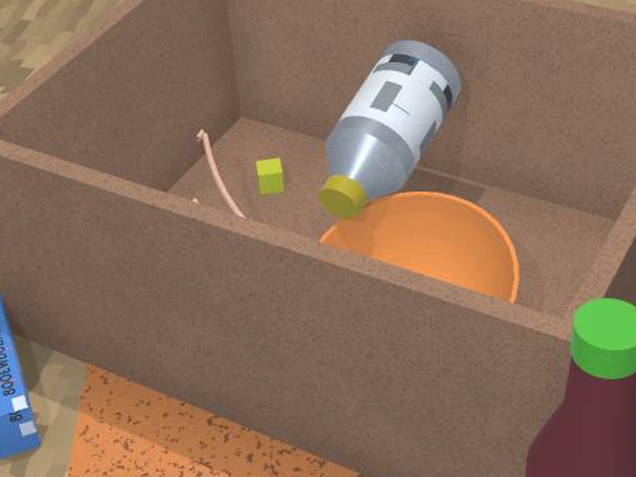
Is the bottle at 593,458 in front of the point at 97,79, as seen from the camera? True or false?
True
Is the point at 311,335 in front of the cube at 269,175, as seen from the camera? True or false?
True
Is it the point at 246,433 or the point at 570,202 that's closer to the camera?
The point at 246,433
What's the 3D distance the bottle at 593,458 to the cube at 269,175? No need to be exact. Say it as you would aloud.
Eighteen inches
Tell me the distance between the camera and the point at 452,239. No need to be exact. Say it as you would aloud.
Thirty-two inches
Give an estimate of the distance between the point at 505,199 and the point at 452,239. No need to be exact. Say it as you would aloud.
Five inches
Would you say the point at 505,199 lies more than 80 inches from where the camera is? True or false?
False
i need the depth for the point at 571,131
No need to be exact. Say it as you would aloud.
Thirty-four inches
